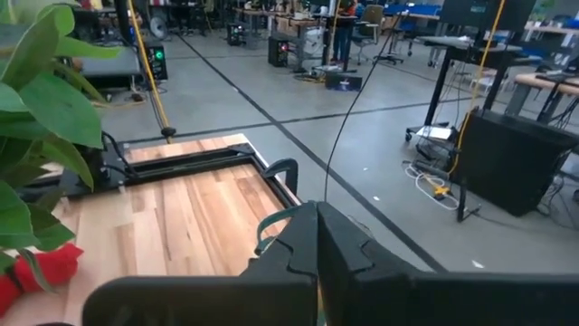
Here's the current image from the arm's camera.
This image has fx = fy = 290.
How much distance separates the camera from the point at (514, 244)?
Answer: approx. 179.4 cm
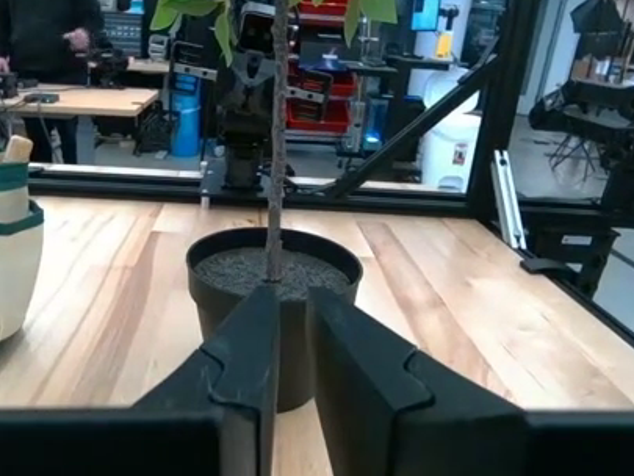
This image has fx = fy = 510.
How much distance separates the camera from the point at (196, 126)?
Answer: approx. 427.7 cm
